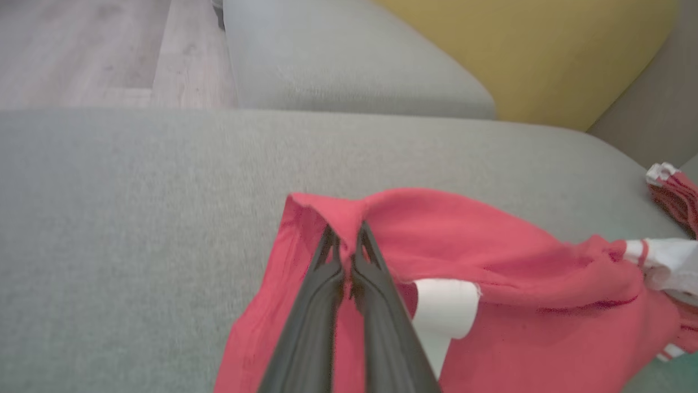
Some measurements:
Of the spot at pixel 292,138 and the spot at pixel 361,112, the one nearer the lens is the spot at pixel 292,138.
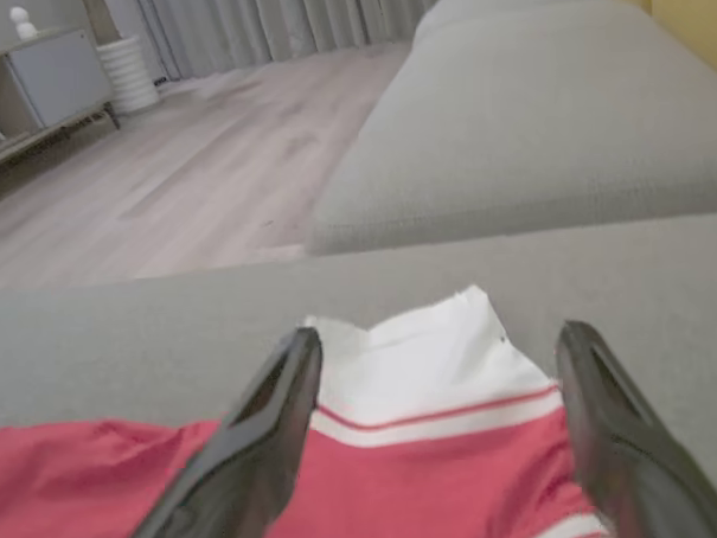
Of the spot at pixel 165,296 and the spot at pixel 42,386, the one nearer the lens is the spot at pixel 42,386.
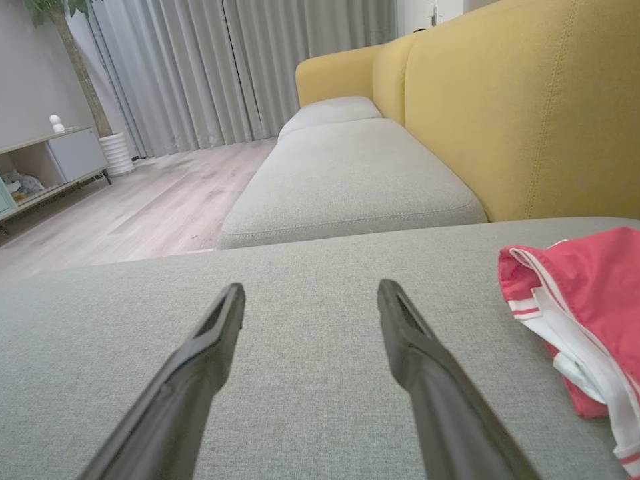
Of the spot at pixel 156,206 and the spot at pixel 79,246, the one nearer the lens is the spot at pixel 79,246.
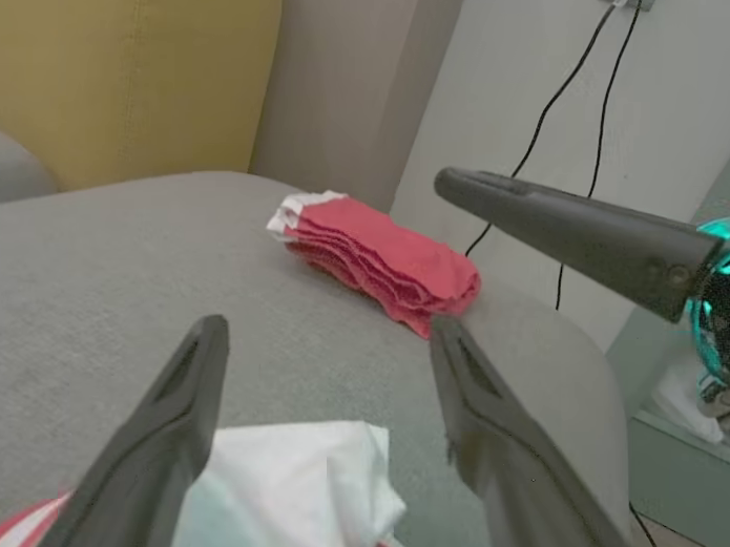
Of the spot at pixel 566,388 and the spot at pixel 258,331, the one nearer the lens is the spot at pixel 258,331.
